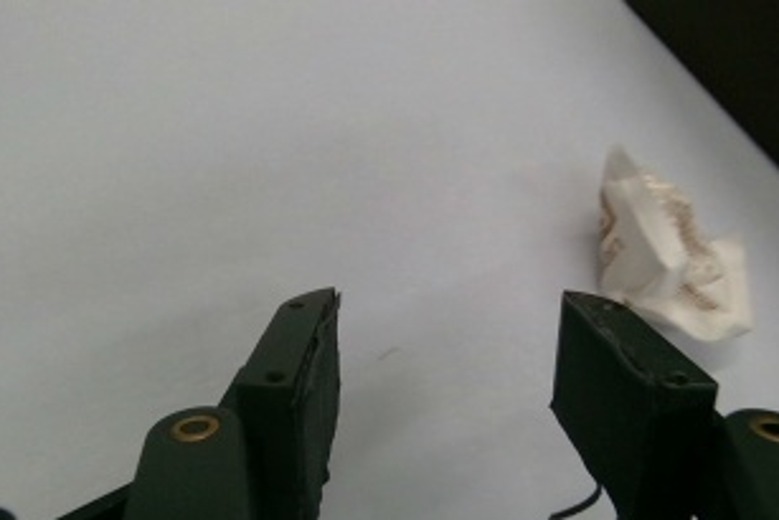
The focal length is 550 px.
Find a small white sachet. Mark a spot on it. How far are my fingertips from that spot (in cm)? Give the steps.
Where the fingertips would meet: pixel (451, 336), depth ≈ 11.2 cm
Small white sachet: pixel (676, 272), depth ≈ 13.1 cm
Forward = object depth - fingertip depth = 13.1 - 11.2 = 1.9 cm
Right of the fingertips ≈ 5.6 cm
Down from the fingertips ≈ -1.4 cm
Distance = √(forward² + right² + down²) = √(1.9² + 5.6² + (-1.4)²) = 6.1 cm
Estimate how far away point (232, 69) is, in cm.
16.8
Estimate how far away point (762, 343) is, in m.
0.150
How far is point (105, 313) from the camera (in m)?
0.132
